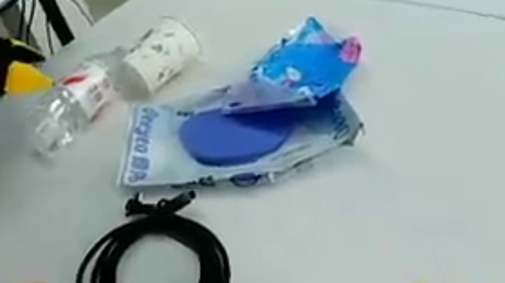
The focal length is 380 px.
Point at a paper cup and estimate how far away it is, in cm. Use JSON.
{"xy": [166, 51], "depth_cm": 41.4}
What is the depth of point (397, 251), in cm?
22.2
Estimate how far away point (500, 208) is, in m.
0.21
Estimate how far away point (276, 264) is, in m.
0.24
